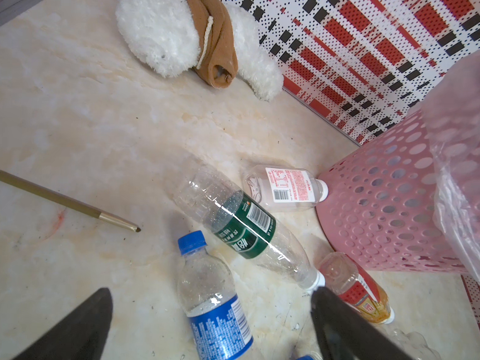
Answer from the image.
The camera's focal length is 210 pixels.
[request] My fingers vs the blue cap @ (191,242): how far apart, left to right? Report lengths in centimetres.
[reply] left by 2.2 centimetres
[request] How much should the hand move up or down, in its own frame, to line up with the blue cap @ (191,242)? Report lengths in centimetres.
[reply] down by 6.9 centimetres
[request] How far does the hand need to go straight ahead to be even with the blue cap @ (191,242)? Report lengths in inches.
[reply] 4.4 inches
